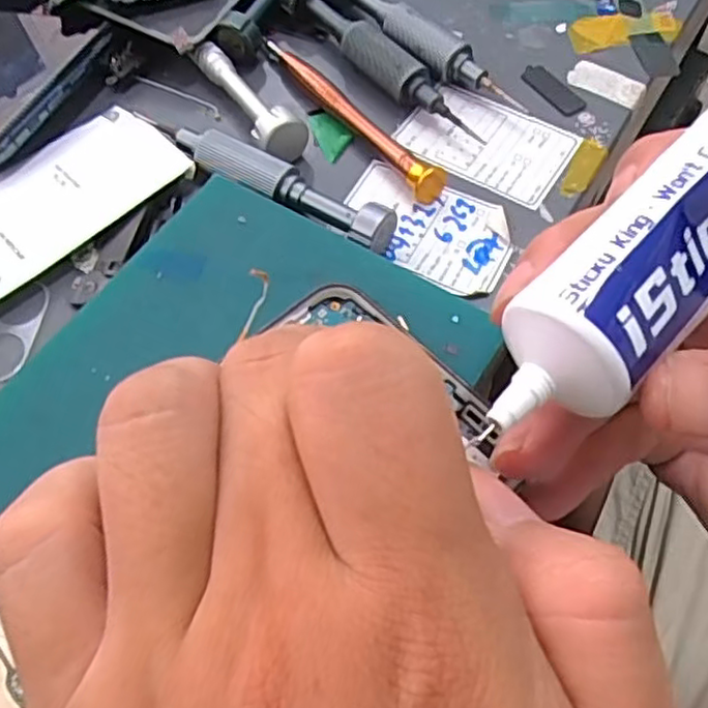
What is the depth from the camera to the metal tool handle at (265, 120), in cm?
25.8
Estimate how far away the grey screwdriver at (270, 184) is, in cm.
24.0
